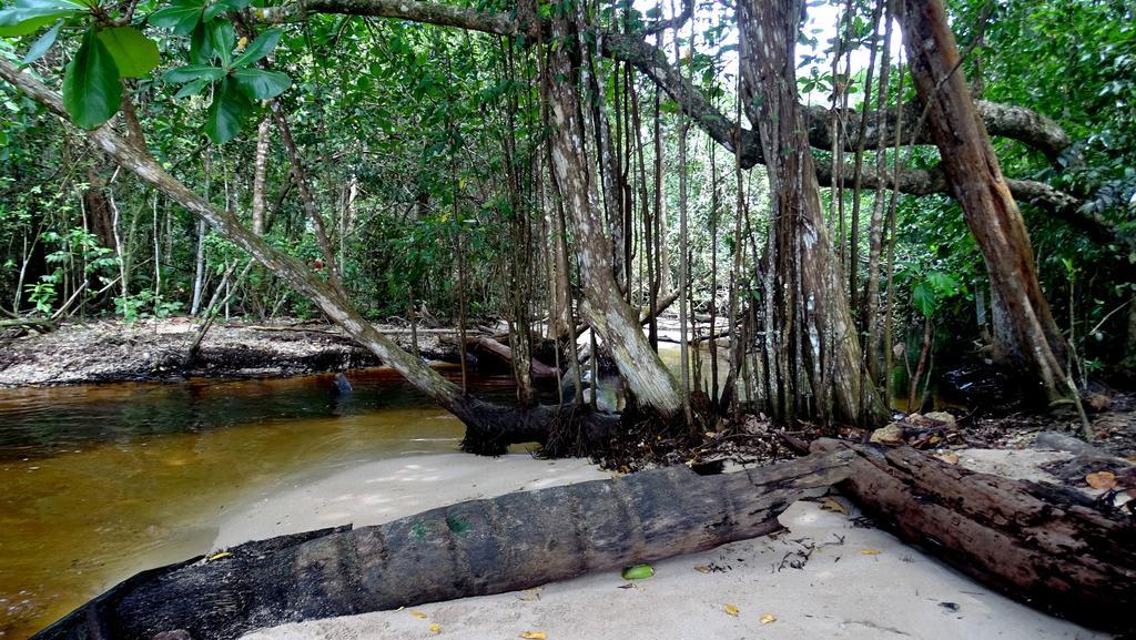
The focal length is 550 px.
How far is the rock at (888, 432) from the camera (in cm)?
364.1
